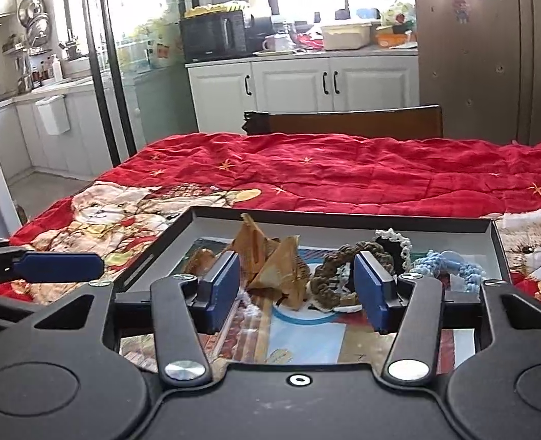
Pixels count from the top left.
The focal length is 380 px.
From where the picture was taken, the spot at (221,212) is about 414 millimeters away.
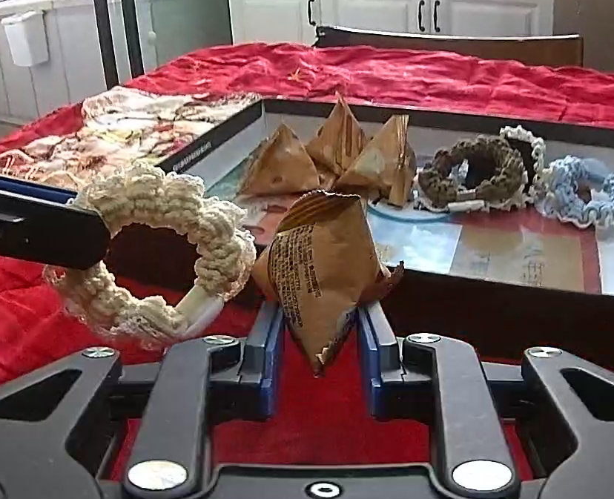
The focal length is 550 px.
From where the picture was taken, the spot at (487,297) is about 223 millimeters away.
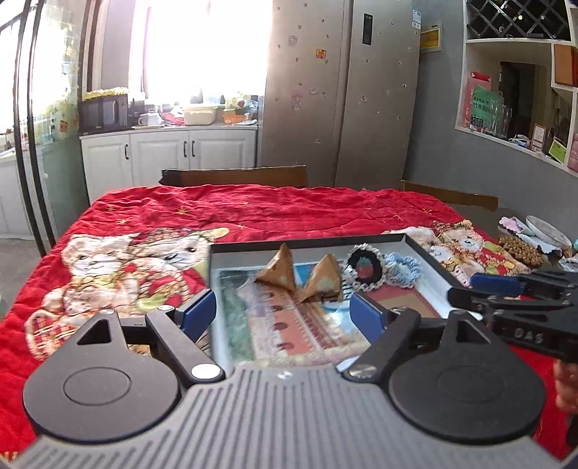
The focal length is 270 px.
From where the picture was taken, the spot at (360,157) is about 1500 millimeters away.
